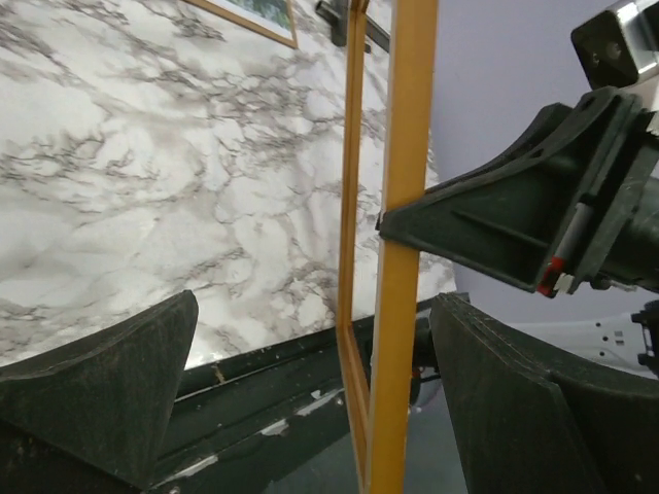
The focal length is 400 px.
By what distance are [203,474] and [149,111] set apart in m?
0.364

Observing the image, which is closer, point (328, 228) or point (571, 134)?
point (571, 134)

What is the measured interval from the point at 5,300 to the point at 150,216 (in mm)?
134

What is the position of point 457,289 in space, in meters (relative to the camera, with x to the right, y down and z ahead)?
(0.287, 0.086, 0.923)

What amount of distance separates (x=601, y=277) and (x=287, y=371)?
368mm

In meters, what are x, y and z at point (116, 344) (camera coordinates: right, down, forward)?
(-0.050, 0.021, 0.093)

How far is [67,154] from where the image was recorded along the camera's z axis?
34.1 cm

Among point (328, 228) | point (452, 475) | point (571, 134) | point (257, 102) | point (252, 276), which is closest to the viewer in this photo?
point (571, 134)

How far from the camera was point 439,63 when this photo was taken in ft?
3.024

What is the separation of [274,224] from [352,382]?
221 millimetres

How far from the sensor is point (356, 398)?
364 millimetres

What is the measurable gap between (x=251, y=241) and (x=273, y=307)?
3.31 inches

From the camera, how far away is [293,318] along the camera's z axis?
0.515 meters

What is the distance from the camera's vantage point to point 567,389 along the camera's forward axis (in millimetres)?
64

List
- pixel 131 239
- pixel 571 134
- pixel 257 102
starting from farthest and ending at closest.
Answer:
pixel 257 102 → pixel 131 239 → pixel 571 134

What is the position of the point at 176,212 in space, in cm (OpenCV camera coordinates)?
(-15.9, -4.0, 41.1)

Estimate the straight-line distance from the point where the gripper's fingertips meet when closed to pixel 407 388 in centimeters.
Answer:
11.4

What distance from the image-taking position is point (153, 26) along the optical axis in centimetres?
42.1

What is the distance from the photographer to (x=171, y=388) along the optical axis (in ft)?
0.405

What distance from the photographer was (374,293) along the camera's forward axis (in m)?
0.653

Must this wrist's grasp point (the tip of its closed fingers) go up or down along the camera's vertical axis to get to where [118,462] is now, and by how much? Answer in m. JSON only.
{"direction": "down", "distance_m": 0.030}

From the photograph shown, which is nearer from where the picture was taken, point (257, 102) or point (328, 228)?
point (257, 102)

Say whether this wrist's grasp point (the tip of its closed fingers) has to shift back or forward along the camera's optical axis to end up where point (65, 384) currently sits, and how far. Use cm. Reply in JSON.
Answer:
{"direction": "back", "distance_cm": 7.5}

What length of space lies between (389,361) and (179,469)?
267mm

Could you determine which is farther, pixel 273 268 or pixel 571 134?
pixel 273 268

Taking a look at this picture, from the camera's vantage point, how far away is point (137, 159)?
38.8cm

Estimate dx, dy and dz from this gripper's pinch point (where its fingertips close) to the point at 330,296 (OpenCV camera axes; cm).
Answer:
(0.3, 4.5, 42.4)
